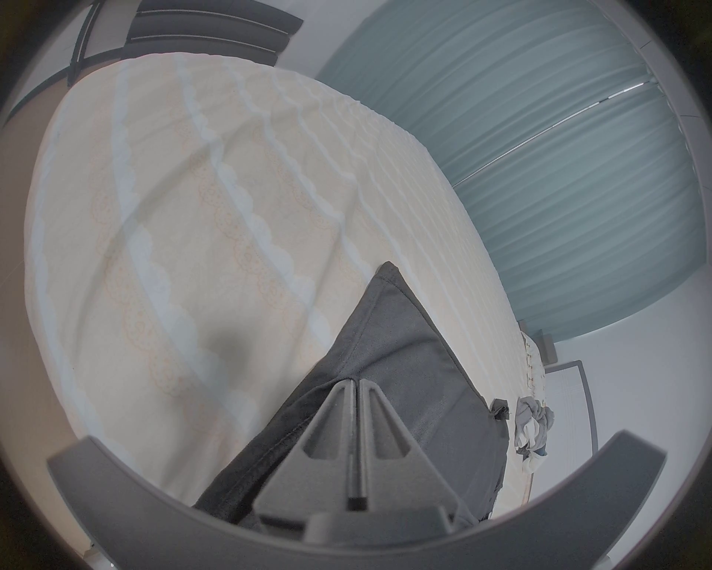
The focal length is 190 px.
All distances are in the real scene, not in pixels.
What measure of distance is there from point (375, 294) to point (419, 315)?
67 mm

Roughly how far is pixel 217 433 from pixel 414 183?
559mm

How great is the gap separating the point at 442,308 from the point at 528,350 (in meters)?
1.401

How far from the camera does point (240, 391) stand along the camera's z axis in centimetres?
9.0

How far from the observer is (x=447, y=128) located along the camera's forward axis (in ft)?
3.444

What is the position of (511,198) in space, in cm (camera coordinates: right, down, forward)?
(111.7, -61.9, 107.5)

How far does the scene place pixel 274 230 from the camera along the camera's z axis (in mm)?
141

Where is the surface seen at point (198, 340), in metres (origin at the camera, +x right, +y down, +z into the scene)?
(-0.085, 0.030, 0.085)

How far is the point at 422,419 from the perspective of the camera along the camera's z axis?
16.6cm

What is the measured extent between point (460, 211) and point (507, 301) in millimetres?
653

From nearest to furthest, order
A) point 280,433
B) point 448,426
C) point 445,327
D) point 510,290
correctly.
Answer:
point 280,433 → point 448,426 → point 445,327 → point 510,290

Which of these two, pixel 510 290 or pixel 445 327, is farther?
pixel 510 290

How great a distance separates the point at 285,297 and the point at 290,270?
0.021m

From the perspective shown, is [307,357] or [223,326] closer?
[223,326]

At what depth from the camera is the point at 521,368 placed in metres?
0.776

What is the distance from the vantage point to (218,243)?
108 mm

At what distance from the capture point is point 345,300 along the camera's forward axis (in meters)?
0.166

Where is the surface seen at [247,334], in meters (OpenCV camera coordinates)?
(-0.065, 0.030, 0.104)

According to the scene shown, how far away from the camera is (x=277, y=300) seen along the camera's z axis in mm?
124

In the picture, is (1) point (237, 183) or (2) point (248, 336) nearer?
(2) point (248, 336)

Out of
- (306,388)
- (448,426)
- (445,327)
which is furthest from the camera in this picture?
(445,327)

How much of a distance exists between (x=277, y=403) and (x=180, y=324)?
72mm

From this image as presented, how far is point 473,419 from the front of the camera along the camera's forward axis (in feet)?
0.775
